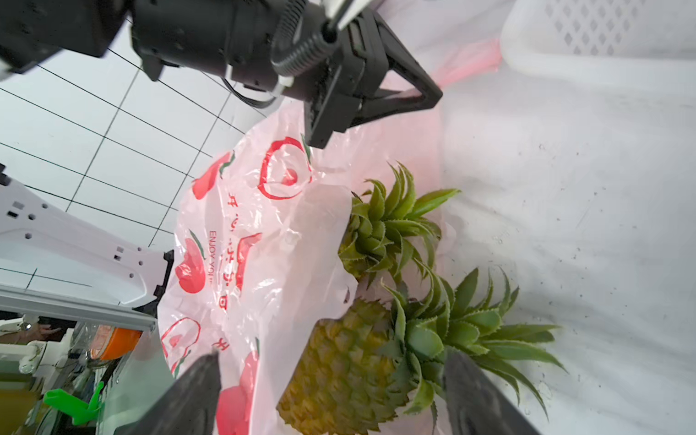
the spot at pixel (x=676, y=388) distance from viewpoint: 0.190 metres
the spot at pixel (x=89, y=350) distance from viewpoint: 0.712 metres
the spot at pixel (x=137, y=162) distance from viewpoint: 0.603 metres
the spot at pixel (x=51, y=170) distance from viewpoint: 0.529 metres
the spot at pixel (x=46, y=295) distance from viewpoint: 0.578 metres
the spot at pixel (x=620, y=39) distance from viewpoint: 0.256 metres
